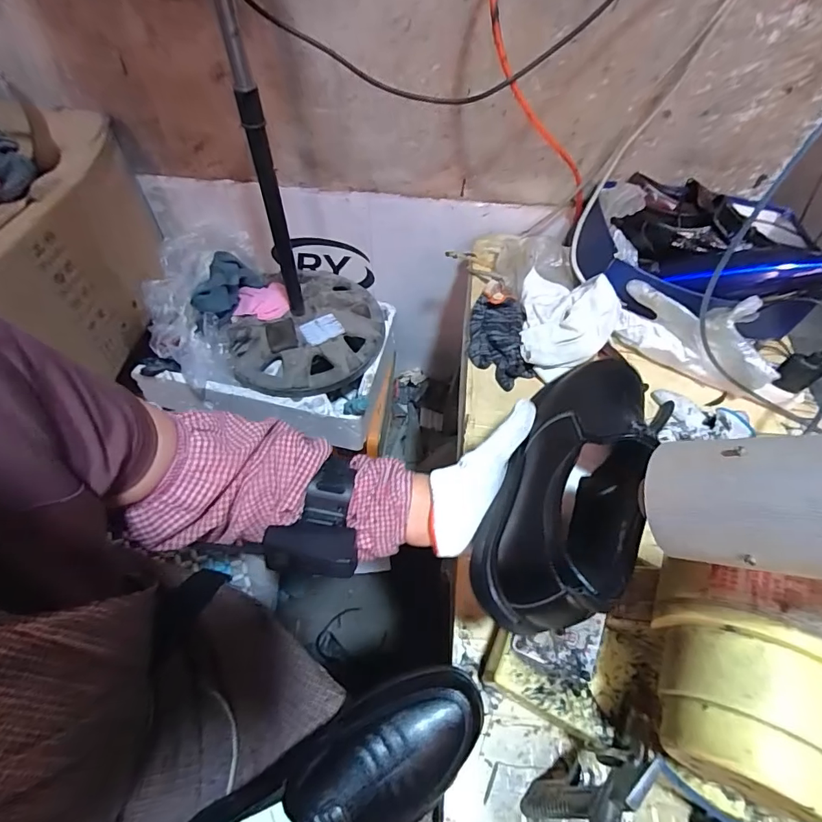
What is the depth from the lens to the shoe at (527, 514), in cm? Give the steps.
Edges: (626, 361), (513, 633)
Actual span parallel to the image plane ~ 23.3 cm
Span in pixels = sqrt((626 - 513)**2 + (633 - 361)**2) = 295 px
Focal length ~ 450 px
Distance from the camera = focal length * actual span / span in pixels = 450 * 23.3 / 295 = 35.5 cm
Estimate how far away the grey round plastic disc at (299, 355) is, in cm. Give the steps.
Edges: (226, 334), (385, 334)
Actual span parallel to the image plane ~ 28.4 cm
Span in pixels = 385 - 226 = 159 px
Distance from the camera = focal length * actual span / span in pixels = 450 * 28.4 / 159 = 80.4 cm
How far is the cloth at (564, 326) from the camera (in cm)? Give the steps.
Edges: (544, 278), (544, 382)
Actual span parallel to the image plane ~ 14.4 cm
Span in pixels = 382 - 278 = 104 px
Distance from the camera = focal length * actual span / span in pixels = 450 * 14.4 / 104 = 62.3 cm
